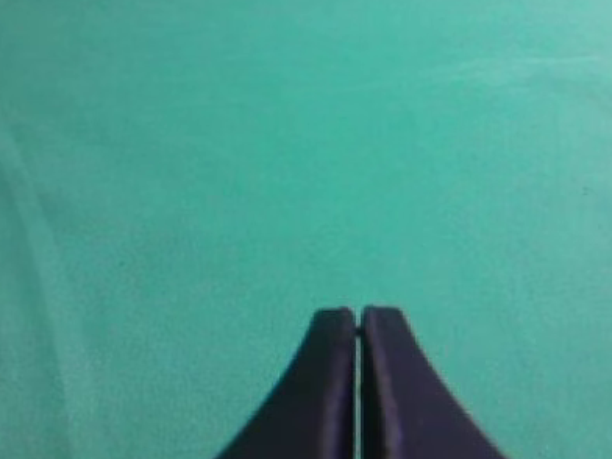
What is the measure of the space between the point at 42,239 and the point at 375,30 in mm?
204

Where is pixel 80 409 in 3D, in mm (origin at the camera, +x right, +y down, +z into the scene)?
(-76, 60, 272)

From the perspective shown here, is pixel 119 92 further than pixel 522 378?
Yes

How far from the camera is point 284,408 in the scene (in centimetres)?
8.9

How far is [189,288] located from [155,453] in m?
0.065

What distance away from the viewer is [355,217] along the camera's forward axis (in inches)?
12.52

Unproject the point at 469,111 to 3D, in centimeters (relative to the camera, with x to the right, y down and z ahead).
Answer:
(7.8, -5.6, 36.0)

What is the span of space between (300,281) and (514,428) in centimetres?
9.5

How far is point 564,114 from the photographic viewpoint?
0.353m

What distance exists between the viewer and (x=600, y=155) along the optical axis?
332mm

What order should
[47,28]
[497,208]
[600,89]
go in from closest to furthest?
[497,208], [600,89], [47,28]

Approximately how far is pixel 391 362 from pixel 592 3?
38.0 cm

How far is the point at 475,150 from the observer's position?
34.0 centimetres

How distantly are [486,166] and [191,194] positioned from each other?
0.130 m

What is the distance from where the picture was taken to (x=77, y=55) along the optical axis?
0.417 metres

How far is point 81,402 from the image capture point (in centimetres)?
27.4

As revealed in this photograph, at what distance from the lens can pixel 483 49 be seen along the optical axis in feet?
1.296

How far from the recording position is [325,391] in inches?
3.62

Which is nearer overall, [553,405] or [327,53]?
[553,405]

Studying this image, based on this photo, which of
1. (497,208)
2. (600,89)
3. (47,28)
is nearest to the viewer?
(497,208)

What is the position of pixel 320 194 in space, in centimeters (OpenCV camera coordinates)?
(0.6, -1.5, 32.9)

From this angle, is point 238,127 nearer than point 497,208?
No

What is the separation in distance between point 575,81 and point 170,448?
0.253 m
